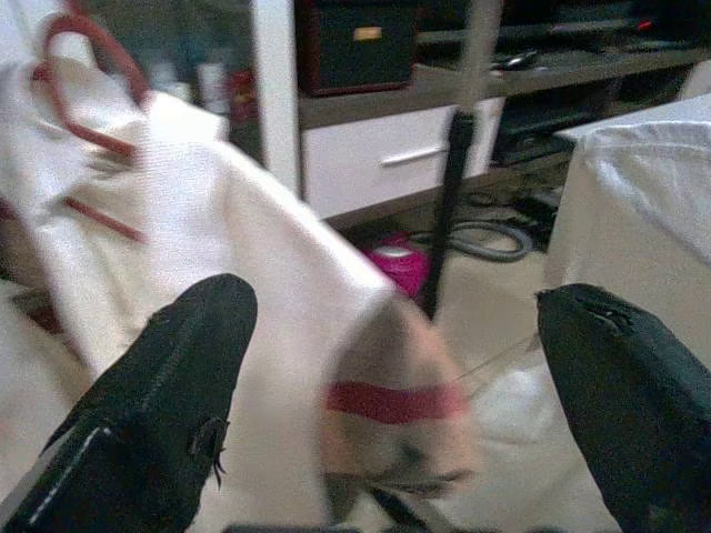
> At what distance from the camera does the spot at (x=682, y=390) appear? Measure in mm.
62 mm
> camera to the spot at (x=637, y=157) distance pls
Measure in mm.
316 mm
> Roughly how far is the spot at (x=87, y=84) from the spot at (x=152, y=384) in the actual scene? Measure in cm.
22.8 cm
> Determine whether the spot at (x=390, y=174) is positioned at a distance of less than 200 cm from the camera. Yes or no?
Yes
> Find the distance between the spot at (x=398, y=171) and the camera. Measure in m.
1.017 m
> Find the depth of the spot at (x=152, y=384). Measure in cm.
6.2 cm
